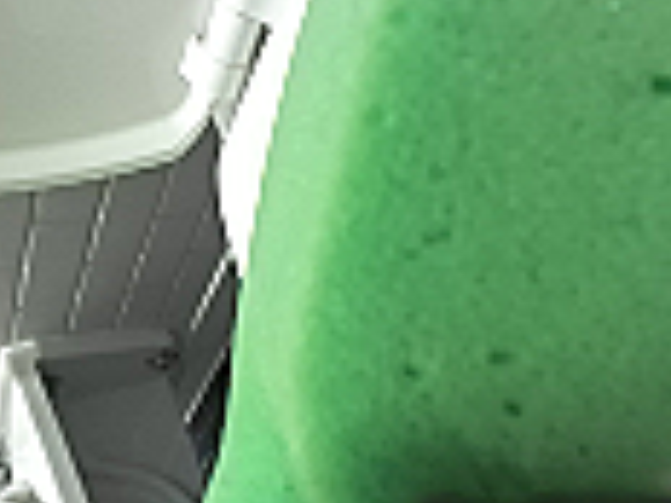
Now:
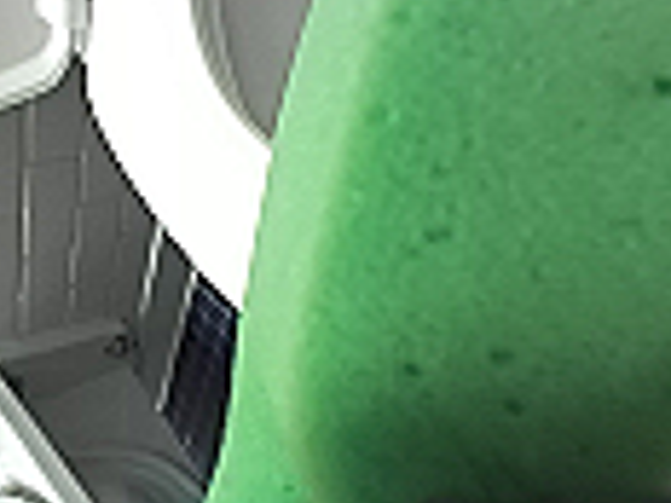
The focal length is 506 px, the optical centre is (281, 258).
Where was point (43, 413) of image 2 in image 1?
[68, 416]
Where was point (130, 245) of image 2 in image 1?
[196, 262]
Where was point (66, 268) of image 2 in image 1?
[127, 276]
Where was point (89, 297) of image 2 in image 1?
[143, 306]
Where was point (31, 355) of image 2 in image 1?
[73, 357]
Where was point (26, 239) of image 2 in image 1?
[94, 243]
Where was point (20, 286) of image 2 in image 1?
[78, 286]
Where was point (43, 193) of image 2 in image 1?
[122, 200]
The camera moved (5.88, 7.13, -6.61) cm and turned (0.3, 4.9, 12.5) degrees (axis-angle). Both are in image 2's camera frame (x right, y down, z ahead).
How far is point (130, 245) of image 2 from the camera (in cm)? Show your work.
Same point in image 1: (196, 262)
Lens distortion: small
With the camera's turn undone = (196, 262) rotated by (-0.3, -4.9, -12.5) degrees = (154, 288)
Shift in y = 288 - 245 = 43 px
Pixels from centre = 288 - 258 = 30 px
Depth = (focal length * move down - pixels from centre * move ahead) / shift = (506 * 7.13 - 30 * (-6.61)) / 43 = (3607.78 - (-198.3)) / 43 = 3806.08 / 43 = 88.5 cm
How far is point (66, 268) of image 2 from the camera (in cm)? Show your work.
Same point in image 1: (127, 276)
Lens distortion: small
With the camera's turn undone = (127, 276) rotated by (-0.3, -4.9, -12.5) degrees = (87, 318)
Shift in y = 318 - 268 = 50 px
Pixels from centre = 318 - 258 = 60 px
Depth = (focal length * move down - pixels from centre * move ahead) / shift = (506 * 7.13 - 60 * (-6.61)) / 50 = (3607.78 - (-396.6)) / 50 = 4004.38 / 50 = 80.1 cm
